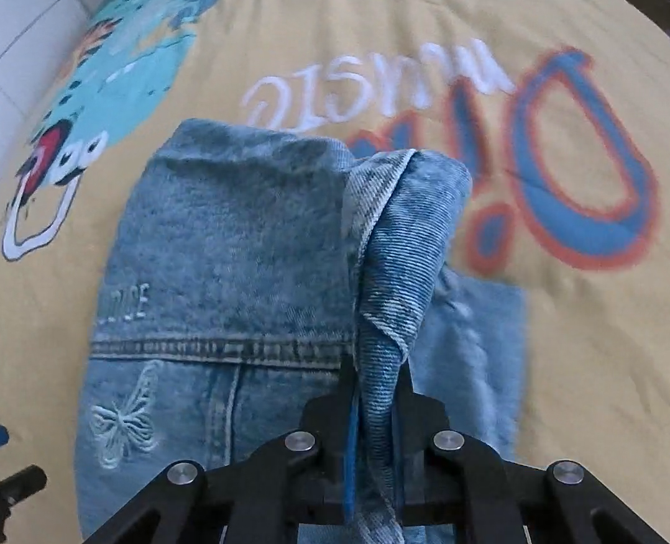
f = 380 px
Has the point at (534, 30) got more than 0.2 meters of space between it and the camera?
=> yes
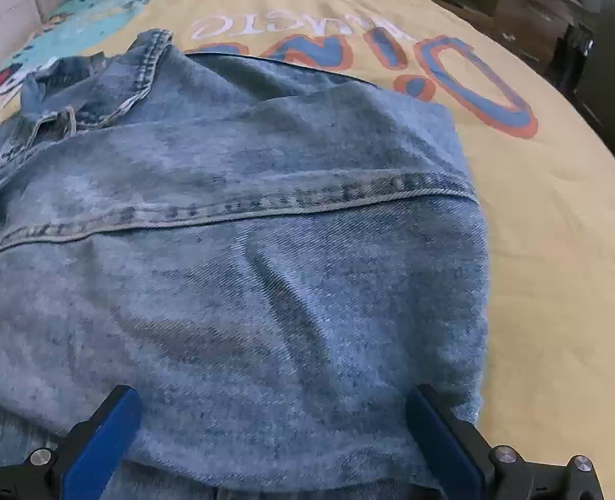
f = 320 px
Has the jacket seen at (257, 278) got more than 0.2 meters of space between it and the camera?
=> no
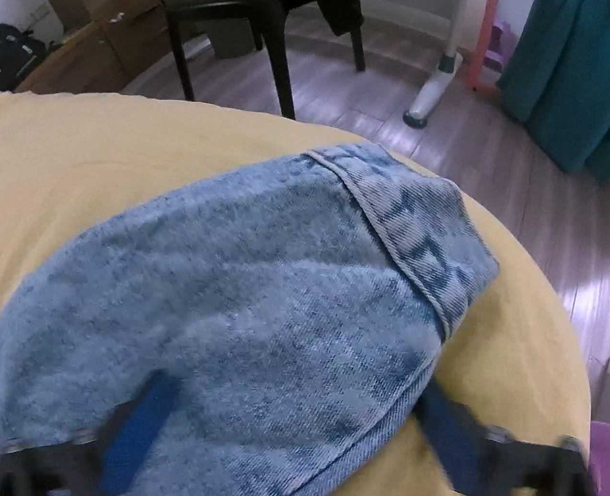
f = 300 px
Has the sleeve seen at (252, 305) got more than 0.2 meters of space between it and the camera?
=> no
